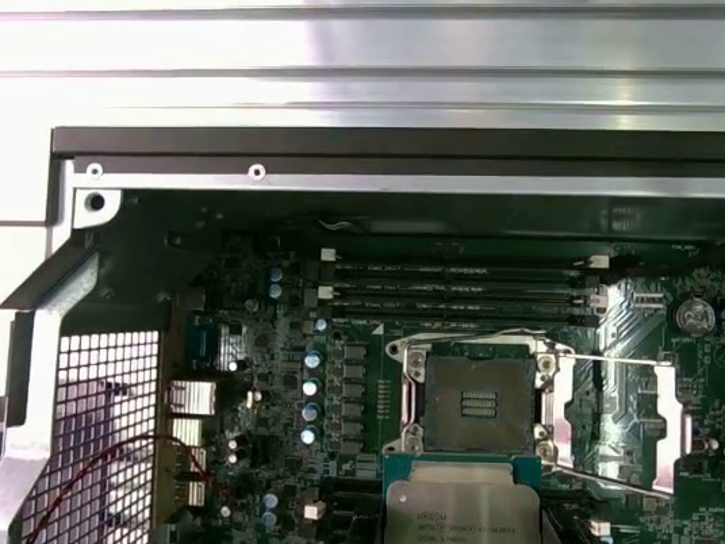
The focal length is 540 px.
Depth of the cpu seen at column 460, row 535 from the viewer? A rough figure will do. The depth is 14 centimetres.
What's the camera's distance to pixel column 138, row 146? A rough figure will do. Somewhere near 16 centimetres.
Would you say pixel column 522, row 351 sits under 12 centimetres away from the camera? No
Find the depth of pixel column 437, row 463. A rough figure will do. About 14 centimetres.
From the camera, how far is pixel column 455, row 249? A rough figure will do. The depth is 29 centimetres.
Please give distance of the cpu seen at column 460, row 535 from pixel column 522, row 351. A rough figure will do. They're about 16 centimetres apart.
